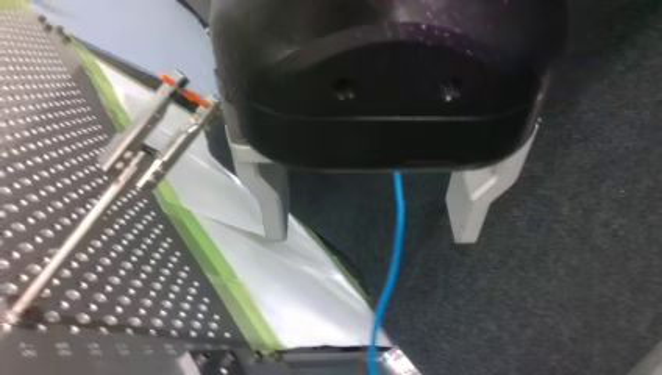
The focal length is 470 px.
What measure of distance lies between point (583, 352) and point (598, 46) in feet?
1.384

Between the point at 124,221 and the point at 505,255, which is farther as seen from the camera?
the point at 505,255

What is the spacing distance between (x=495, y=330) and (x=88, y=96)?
2.071ft

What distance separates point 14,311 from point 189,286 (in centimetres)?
17.0

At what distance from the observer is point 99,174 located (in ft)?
1.546

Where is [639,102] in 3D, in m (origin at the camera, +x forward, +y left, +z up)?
(0.635, -0.404, 0.133)

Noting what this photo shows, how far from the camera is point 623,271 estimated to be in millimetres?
606

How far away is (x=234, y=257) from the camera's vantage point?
55.3cm

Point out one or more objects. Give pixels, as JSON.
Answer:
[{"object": "blue cable", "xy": [400, 227]}]

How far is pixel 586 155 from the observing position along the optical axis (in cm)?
65.1

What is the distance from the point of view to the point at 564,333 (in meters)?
0.627

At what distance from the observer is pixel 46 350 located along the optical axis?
260 millimetres

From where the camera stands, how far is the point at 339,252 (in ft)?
3.097

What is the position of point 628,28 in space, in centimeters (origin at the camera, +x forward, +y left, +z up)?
(66.1, -40.7, 24.1)

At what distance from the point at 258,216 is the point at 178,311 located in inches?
16.19

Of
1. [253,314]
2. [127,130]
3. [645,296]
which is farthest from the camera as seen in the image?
[645,296]

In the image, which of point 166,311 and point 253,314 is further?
point 253,314

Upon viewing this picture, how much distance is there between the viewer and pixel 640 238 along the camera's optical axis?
602 mm
